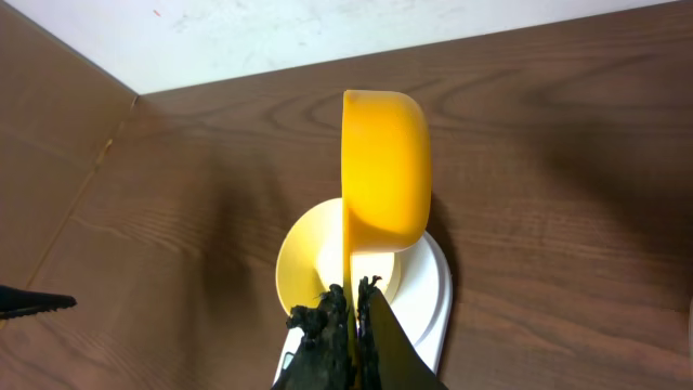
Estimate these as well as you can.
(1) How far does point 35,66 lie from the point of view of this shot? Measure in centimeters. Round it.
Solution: ~72 cm
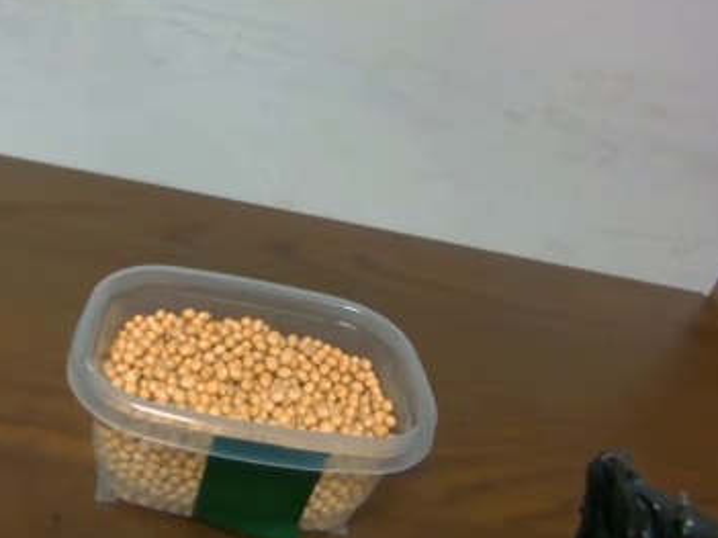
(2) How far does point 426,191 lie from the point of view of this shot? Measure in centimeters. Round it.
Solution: ~65 cm
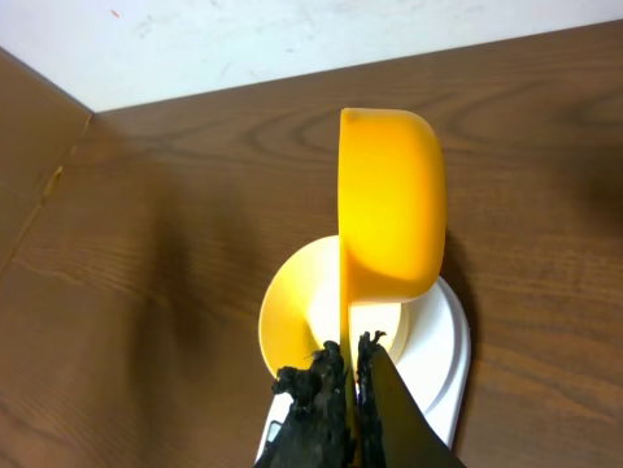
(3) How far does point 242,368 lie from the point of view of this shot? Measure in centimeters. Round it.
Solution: ~43 cm
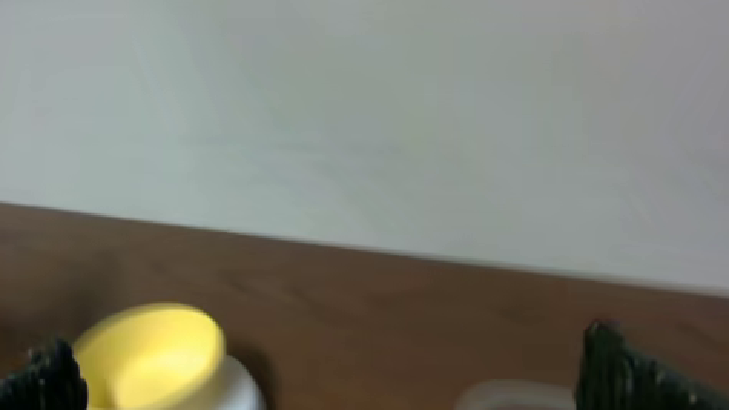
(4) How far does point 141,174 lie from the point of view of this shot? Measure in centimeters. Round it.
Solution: ~73 cm
